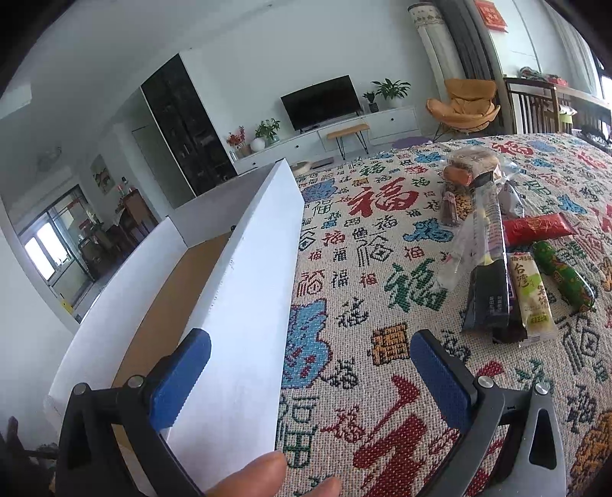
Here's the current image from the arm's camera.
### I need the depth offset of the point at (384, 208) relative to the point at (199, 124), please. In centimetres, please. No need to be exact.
Approximately -210 centimeters.

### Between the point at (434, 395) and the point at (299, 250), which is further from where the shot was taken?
The point at (299, 250), I'd say.

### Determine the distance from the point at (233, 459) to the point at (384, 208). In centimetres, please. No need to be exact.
I'd say 35 centimeters.

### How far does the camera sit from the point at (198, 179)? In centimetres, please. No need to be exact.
Approximately 296 centimeters.

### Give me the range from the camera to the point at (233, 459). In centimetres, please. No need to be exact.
Estimated at 10 centimeters.

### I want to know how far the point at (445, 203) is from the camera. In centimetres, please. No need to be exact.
The point at (445, 203) sits about 27 centimeters away.

